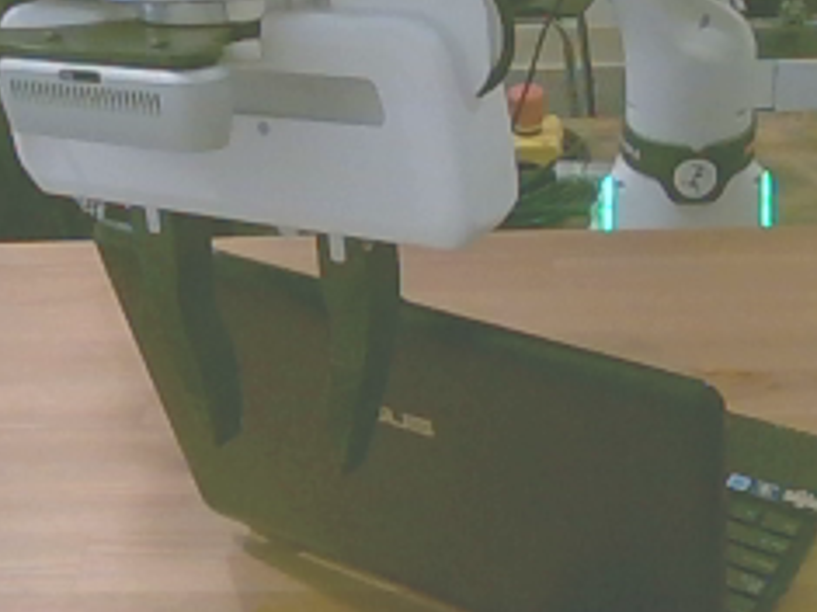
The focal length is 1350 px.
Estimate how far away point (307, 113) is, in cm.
42.7
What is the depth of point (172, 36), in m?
0.426
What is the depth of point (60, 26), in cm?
45.9
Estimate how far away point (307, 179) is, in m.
0.437
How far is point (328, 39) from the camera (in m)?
0.412
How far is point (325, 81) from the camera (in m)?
0.422
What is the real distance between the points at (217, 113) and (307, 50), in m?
0.046
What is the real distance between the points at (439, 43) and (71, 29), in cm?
14.4
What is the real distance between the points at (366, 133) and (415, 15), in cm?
4.2
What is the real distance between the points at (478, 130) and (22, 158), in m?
0.192
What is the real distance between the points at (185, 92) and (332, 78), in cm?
6.2
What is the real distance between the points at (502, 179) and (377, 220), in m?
0.042
